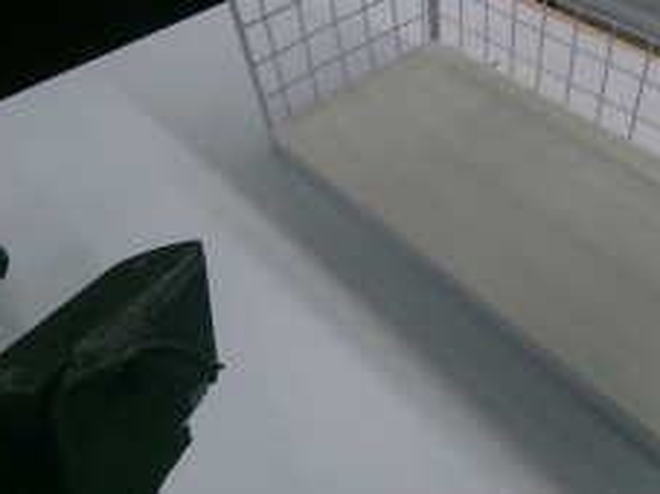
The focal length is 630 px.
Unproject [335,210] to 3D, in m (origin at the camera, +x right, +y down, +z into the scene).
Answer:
(0.005, -0.022, 0.387)

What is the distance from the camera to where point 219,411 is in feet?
1.04

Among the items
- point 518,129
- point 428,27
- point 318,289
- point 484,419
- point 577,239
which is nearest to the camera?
point 484,419

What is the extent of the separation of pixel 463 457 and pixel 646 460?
3.13 inches

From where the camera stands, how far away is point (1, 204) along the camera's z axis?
1.453 feet

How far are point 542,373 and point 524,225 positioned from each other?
0.09 metres

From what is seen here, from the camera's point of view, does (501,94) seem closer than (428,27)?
Yes

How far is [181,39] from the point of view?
54.8 centimetres

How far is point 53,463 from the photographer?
0.07 meters

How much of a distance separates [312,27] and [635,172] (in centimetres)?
29.7

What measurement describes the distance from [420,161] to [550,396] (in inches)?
6.46

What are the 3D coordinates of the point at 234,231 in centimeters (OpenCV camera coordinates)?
(-5.5, -1.0, 39.3)

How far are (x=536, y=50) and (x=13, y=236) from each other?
0.37m

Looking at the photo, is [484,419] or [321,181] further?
[321,181]

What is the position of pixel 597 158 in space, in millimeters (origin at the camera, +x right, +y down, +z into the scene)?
(160, -53, 356)

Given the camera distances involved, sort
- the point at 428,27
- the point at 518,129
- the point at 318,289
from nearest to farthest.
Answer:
the point at 318,289, the point at 518,129, the point at 428,27

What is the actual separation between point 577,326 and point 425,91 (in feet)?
0.68

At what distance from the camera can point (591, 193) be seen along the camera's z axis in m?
0.34

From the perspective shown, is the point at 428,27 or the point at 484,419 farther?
the point at 428,27

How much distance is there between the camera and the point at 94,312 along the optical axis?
0.252 ft

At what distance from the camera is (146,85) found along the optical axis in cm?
51.0

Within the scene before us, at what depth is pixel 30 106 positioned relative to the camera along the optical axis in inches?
20.16

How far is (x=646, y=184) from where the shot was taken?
336 millimetres
